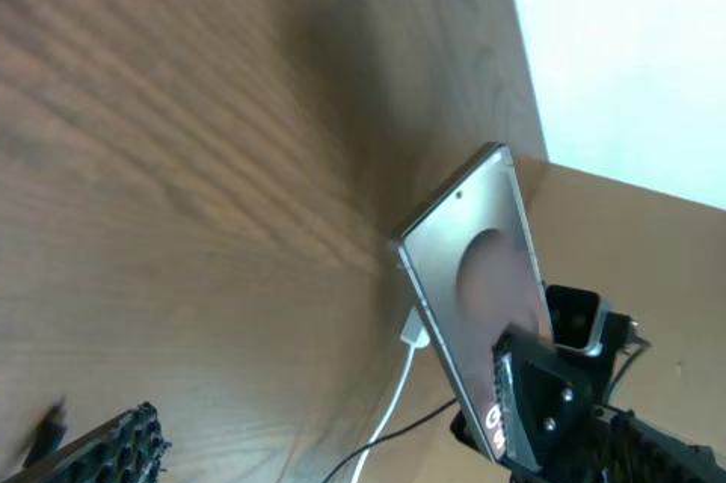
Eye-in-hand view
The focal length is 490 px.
- Give the along-axis distance from the fingertip plane to the phone at 467,252. Roughly is fine.
- 12 centimetres
- The phone at 467,252, relative to the gripper: left side or right side?
- right
